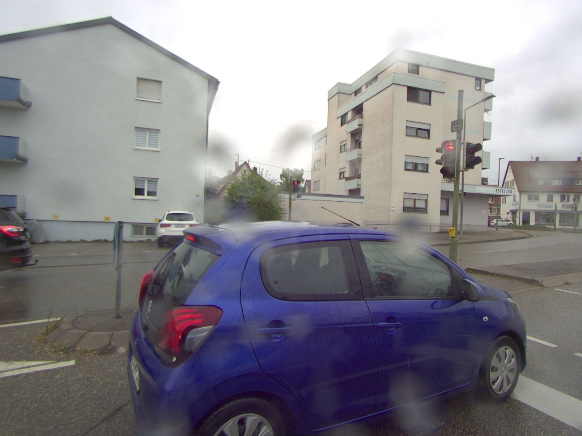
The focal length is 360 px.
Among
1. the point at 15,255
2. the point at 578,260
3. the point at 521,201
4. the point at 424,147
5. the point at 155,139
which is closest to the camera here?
the point at 15,255

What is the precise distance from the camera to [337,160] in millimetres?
38489

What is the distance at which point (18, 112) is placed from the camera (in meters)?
18.2

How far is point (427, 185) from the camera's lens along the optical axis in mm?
30180

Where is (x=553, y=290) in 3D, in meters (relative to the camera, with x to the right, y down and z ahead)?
(5.44, 1.44, 7.24)

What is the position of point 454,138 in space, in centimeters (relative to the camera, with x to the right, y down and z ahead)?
(361, -169, 780)

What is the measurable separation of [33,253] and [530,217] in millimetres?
77397

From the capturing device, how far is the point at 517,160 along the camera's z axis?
2791 inches

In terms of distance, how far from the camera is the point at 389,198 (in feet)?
95.4

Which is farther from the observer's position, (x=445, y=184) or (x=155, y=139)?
(x=445, y=184)

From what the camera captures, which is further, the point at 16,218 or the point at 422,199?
the point at 422,199

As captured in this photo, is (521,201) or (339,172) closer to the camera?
(339,172)

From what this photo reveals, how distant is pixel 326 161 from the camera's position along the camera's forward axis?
1635 inches

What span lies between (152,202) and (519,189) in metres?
69.2

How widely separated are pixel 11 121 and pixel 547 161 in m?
82.7

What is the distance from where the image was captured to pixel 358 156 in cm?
3458

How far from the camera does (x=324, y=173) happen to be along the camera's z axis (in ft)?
137

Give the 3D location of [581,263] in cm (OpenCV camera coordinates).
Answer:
(862, 129, 1034)

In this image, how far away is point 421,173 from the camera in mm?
29958

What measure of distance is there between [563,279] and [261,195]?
11916 mm

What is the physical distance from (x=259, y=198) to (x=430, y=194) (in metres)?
19.0

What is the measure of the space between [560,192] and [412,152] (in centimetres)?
5334

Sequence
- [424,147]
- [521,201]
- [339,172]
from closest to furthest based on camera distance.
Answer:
[424,147]
[339,172]
[521,201]
